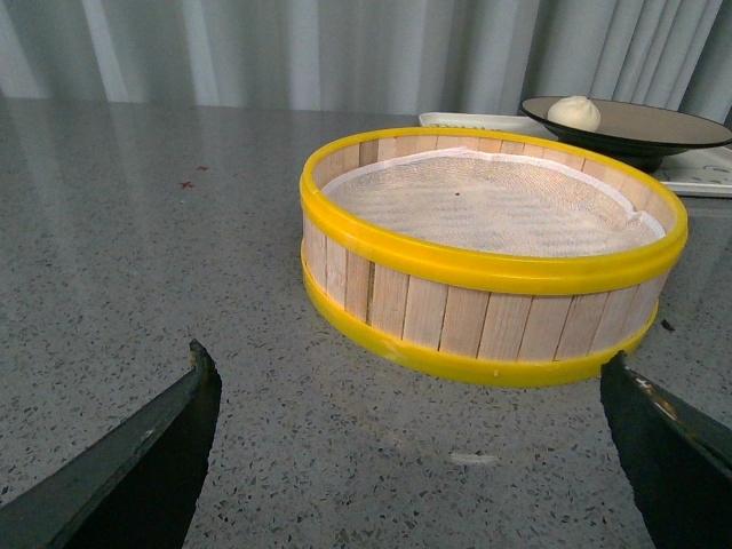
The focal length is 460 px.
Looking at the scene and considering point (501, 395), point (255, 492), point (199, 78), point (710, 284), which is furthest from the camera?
point (199, 78)

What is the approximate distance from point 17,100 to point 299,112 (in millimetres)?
417

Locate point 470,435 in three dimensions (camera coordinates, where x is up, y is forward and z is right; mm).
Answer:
(-64, 188, 43)

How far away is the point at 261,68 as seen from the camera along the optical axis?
69.4 centimetres

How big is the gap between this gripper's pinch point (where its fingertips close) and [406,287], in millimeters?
99

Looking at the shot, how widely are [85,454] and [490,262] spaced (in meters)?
0.150

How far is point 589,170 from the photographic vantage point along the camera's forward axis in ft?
1.065

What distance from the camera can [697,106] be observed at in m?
0.750

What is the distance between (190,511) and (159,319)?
0.175 meters

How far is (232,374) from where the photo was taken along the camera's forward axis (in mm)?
211

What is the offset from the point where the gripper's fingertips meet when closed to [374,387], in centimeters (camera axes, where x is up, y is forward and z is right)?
(-2.7, 10.8, -0.5)

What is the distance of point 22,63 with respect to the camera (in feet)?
2.178

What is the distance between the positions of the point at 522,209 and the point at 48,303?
30.4 cm

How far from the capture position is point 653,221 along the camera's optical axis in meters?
0.267

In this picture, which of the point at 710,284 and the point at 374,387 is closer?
the point at 374,387

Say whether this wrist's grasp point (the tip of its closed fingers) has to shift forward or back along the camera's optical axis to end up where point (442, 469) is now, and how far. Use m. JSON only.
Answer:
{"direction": "forward", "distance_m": 0.071}

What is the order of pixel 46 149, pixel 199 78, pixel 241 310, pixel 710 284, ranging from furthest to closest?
pixel 199 78 → pixel 46 149 → pixel 710 284 → pixel 241 310

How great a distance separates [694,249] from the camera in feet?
1.153

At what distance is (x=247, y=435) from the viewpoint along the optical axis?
183 millimetres

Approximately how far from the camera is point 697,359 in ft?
0.780

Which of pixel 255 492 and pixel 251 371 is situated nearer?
pixel 255 492

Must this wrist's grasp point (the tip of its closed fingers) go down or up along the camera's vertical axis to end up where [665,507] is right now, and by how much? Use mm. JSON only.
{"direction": "down", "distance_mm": 19}

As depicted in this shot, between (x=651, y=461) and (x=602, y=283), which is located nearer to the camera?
(x=651, y=461)

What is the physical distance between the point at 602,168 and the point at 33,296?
0.368 metres

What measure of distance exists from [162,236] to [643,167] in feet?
1.588

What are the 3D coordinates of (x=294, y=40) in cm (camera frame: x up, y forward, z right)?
(35.0, 65.9, -10.3)

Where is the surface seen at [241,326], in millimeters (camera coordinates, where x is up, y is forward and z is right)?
(-24, 241, -65)
